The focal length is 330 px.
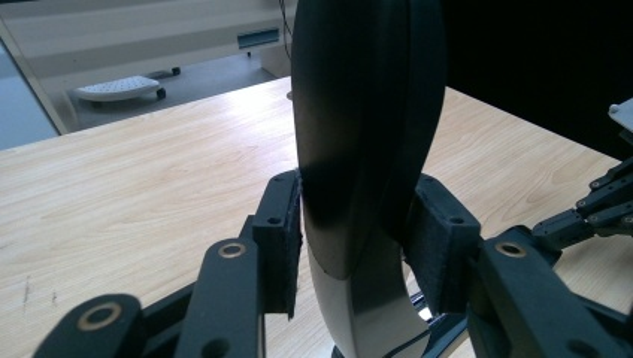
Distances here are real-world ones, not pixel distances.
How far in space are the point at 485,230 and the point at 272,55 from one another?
6.260ft

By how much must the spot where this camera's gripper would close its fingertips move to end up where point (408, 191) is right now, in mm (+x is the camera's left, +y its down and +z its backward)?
(-14, -4, 31)

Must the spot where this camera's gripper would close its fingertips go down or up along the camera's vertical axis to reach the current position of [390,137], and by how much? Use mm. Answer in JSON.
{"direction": "up", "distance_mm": 17}

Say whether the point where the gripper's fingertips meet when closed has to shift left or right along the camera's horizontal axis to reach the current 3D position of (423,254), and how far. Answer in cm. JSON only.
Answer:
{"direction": "right", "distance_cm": 1.8}

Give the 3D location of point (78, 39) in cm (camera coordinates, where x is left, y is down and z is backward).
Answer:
(87.3, -50.8, -117.5)

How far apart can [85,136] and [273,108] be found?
0.283 meters

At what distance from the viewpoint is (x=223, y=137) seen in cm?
47.2

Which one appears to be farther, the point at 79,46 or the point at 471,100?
the point at 79,46

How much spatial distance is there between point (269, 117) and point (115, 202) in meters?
0.250

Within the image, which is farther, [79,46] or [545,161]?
[79,46]

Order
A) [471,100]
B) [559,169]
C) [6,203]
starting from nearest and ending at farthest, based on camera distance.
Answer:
[6,203]
[559,169]
[471,100]

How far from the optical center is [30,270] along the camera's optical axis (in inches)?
11.76

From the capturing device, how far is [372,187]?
0.256 feet

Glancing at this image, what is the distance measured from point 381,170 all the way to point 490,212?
0.334 meters

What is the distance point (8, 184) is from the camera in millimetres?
392

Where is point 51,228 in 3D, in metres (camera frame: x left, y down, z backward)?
(0.280, 0.053, -0.339)

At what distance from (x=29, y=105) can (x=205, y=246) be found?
1.283 m

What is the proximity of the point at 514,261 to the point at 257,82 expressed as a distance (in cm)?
206.5

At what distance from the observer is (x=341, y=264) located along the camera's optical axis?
91mm

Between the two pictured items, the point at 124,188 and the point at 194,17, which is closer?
the point at 124,188

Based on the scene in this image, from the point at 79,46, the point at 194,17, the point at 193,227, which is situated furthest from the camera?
the point at 194,17

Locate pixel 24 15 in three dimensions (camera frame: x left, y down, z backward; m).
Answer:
(0.958, -0.533, -1.058)

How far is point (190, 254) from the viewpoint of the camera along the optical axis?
0.314 meters

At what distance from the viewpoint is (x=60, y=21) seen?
3.669 ft

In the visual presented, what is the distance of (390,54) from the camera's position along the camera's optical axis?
0.219 feet

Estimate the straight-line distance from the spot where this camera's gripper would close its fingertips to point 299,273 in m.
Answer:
0.205

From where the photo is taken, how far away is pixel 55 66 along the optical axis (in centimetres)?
117.6
